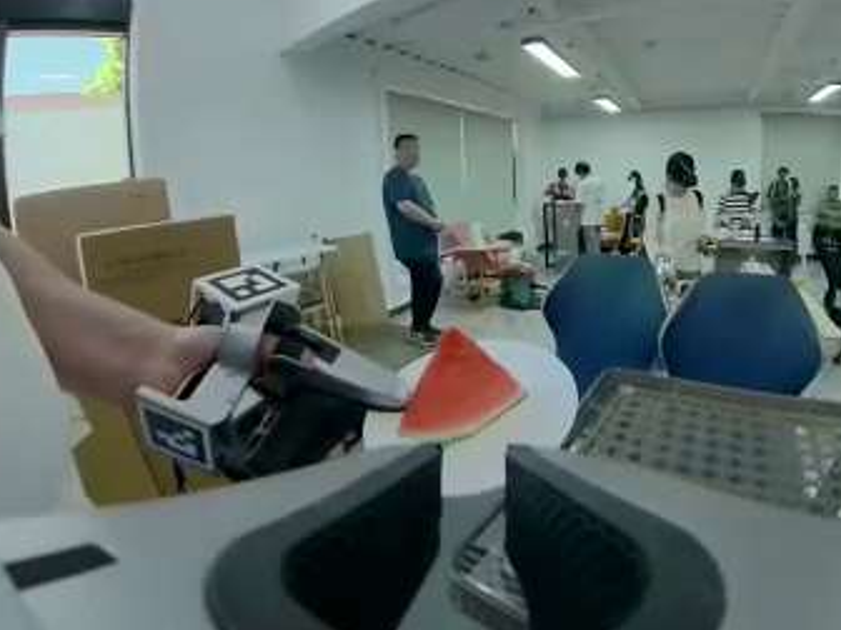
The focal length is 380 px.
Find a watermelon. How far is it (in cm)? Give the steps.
Position in the image: (459, 388)
Edge pixels: (418, 375), (495, 418)
Span in pixels = √((495 − 418)² + (418 − 375)²) = 88 px
True span ≈ 5.7 cm
Depth = focal length × true span / span in pixels = 380 × 5.7 / 88 = 24.6 cm
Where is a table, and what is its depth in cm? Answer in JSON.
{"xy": [757, 441], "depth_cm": 53.0}
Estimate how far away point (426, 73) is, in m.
4.104
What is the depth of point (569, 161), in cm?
624.5
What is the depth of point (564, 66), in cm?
330.9
